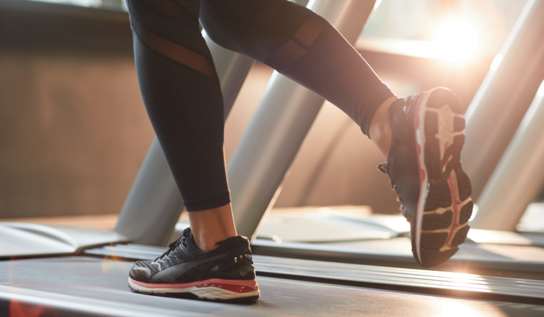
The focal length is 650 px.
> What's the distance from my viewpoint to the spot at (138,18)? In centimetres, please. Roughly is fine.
Around 102cm.
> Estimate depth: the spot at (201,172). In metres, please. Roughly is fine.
1.03m, roughly.
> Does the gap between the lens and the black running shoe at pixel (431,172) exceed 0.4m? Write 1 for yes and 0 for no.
1
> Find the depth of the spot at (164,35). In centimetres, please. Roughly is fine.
Maybe 101cm.
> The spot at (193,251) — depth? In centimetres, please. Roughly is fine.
Estimated at 112cm.
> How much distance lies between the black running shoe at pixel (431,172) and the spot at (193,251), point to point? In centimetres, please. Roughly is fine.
My estimate is 42cm.
